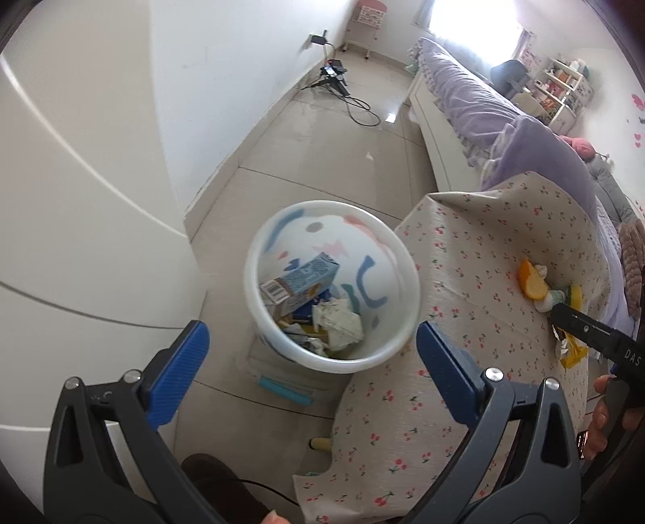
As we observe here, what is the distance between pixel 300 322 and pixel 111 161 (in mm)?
269

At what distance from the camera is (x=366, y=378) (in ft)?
0.855

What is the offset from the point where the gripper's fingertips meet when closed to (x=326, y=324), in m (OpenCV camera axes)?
(0.018, 0.050, 0.158)

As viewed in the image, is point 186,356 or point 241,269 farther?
point 241,269

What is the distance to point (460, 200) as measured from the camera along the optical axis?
1.034ft

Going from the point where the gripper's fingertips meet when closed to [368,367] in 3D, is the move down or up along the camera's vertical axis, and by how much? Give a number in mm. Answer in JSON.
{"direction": "down", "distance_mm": 67}

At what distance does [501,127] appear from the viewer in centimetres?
40.0

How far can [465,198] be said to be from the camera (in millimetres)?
310

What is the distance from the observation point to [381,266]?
312 mm

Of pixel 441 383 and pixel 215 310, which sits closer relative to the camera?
pixel 441 383

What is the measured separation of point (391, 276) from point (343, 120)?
96.8cm

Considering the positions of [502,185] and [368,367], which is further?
[502,185]

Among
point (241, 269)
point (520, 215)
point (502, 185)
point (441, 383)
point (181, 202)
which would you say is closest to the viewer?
point (441, 383)

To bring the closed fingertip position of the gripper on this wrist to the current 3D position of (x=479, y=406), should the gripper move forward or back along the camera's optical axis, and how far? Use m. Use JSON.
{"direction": "back", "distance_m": 0.078}

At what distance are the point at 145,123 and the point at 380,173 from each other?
838 mm

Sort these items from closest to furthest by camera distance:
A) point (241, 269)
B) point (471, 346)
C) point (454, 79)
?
point (471, 346) → point (241, 269) → point (454, 79)

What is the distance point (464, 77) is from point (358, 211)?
35.96 inches

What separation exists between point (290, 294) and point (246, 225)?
1.242ft

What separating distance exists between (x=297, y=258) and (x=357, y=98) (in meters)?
1.288

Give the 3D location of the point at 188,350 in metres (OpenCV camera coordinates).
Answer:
(-0.048, 0.038, 0.083)

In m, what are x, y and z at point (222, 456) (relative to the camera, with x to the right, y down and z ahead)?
(-0.172, 0.391, 0.334)

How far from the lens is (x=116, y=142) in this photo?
123 mm

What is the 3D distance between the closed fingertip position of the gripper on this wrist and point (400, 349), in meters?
0.146

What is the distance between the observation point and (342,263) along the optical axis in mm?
365

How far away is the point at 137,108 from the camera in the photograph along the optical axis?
0.428 feet

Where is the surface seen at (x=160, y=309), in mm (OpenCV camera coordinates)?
(-196, 72, 271)

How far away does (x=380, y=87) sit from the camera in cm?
147.9
